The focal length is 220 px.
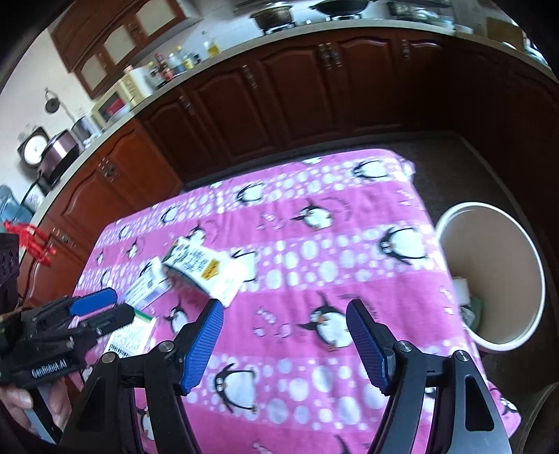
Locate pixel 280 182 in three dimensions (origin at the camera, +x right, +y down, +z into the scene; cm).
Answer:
(-0.2, -10.7, 33.8)

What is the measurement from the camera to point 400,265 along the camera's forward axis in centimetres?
19.5

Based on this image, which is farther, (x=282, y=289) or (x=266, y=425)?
(x=282, y=289)

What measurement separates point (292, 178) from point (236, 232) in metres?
0.125

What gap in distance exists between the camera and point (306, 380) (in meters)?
0.165

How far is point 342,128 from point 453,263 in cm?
102.9

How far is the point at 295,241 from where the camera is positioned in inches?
10.29

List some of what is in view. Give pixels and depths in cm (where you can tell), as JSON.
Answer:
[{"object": "counter", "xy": [195, 70]}, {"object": "green-and-white carton", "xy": [206, 270], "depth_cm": 23.2}, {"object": "round white bin", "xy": [489, 279]}]

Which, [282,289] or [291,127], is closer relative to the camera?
[282,289]

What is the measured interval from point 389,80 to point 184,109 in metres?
1.169

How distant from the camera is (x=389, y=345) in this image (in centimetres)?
7.2

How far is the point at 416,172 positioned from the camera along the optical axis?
94.8 cm

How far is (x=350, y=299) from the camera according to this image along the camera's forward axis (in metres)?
0.198

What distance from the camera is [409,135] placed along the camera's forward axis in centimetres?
105.9

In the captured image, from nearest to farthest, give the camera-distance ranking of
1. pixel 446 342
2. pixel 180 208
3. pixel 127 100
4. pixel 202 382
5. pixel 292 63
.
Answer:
pixel 446 342 < pixel 202 382 < pixel 180 208 < pixel 292 63 < pixel 127 100

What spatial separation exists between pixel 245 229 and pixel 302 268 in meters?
0.110

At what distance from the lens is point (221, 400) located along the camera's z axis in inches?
6.69

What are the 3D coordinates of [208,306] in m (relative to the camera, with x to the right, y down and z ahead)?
(-0.039, 0.031, 0.108)
